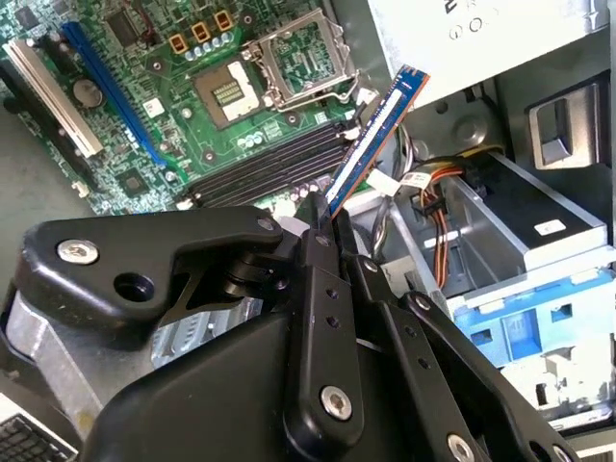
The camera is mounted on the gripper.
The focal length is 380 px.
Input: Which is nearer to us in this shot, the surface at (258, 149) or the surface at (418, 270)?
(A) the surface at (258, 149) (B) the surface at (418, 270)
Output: (B)
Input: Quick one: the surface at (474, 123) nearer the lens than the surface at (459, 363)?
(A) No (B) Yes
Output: (A)
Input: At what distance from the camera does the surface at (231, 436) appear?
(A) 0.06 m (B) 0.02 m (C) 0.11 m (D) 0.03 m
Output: (A)
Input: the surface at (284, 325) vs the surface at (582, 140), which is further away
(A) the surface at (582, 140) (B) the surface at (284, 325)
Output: (A)
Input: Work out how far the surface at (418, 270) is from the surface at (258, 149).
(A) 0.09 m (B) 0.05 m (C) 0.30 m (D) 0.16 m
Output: (D)
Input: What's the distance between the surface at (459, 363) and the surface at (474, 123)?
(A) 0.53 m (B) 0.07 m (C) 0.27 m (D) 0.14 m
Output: (C)
